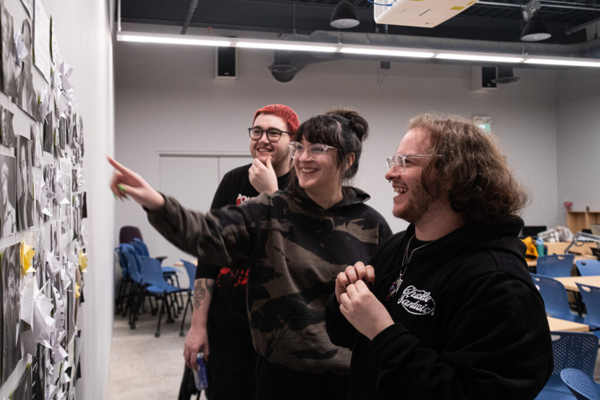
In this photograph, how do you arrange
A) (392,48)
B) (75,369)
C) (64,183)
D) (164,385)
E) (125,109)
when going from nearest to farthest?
(64,183) → (75,369) → (164,385) → (392,48) → (125,109)

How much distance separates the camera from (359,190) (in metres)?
1.73

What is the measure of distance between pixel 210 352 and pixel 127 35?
183 inches

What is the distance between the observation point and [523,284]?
3.25 ft

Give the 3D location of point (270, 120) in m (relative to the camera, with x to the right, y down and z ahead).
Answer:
(-0.11, -0.30, 1.92)

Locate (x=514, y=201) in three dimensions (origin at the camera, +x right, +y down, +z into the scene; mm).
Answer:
(482, 4, 1151)

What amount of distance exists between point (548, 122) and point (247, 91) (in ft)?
21.0

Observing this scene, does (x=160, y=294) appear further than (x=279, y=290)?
Yes

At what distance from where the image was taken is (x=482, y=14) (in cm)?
895

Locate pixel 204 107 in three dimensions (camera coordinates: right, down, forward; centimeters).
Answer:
(-167, -162, 897)

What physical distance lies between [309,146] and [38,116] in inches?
34.2

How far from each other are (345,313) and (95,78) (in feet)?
6.12

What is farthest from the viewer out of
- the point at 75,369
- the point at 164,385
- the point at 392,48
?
the point at 392,48

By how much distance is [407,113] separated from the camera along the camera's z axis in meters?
9.96

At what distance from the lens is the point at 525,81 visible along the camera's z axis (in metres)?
10.7

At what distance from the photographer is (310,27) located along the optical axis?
27.0 feet

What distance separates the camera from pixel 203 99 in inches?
353

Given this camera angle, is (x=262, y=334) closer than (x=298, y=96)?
Yes

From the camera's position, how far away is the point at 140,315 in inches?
285

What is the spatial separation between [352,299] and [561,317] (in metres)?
4.20

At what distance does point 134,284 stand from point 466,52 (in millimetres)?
5521

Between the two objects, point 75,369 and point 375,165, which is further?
point 375,165

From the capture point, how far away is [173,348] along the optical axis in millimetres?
5480
